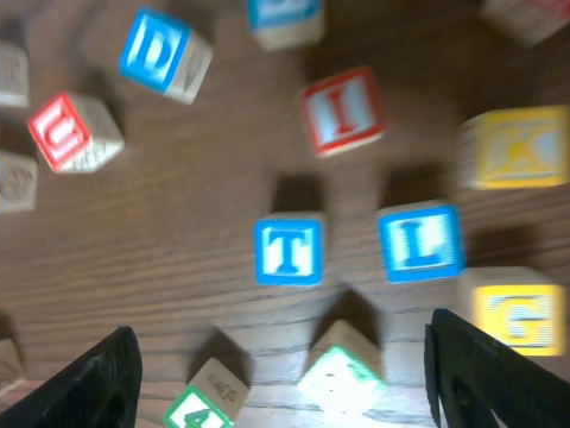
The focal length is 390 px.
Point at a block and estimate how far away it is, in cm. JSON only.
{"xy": [166, 55], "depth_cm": 18.1}
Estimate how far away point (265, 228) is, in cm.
17.8
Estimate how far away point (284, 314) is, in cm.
21.2
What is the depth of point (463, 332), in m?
0.079
